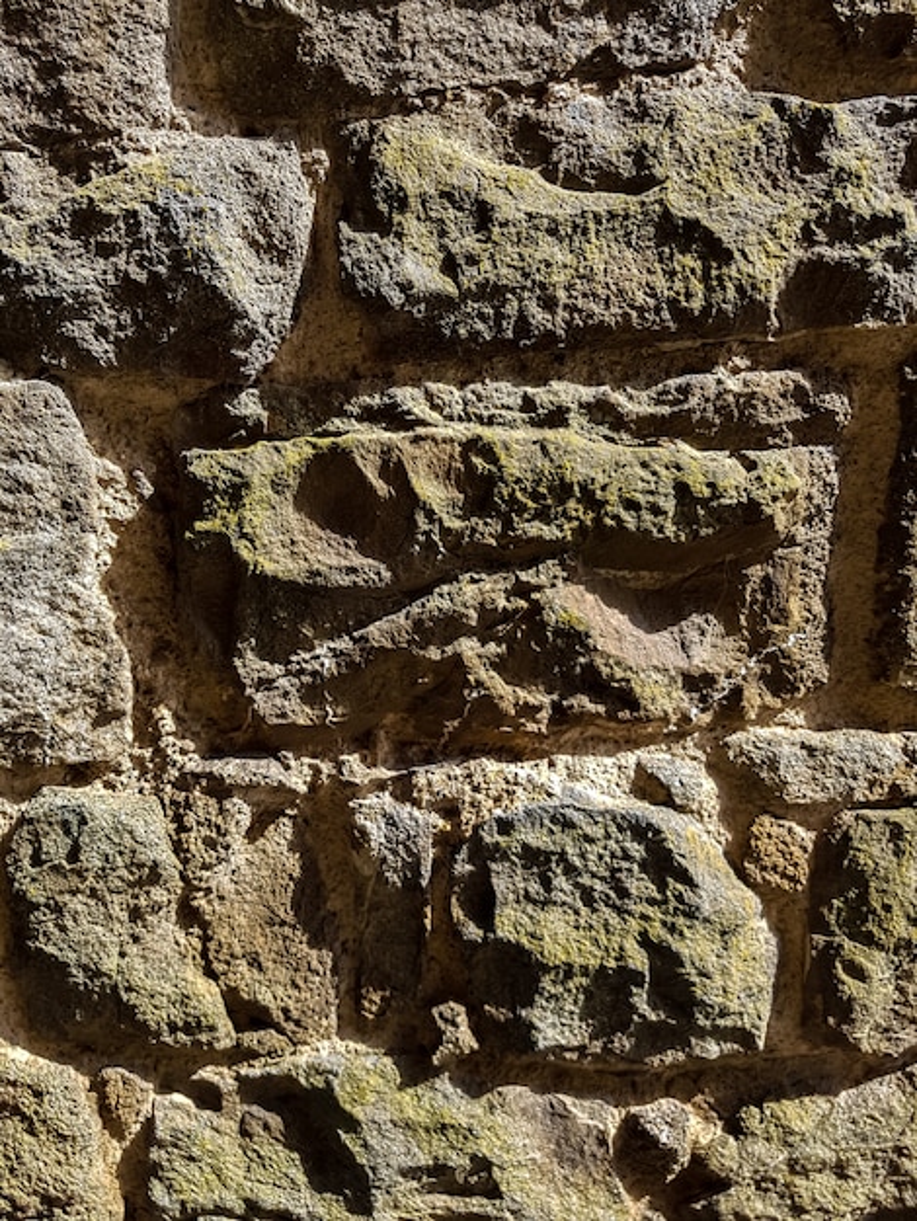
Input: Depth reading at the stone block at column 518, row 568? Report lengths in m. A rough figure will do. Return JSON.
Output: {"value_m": 1.3}
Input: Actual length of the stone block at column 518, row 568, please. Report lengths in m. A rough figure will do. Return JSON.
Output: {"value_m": 0.4}
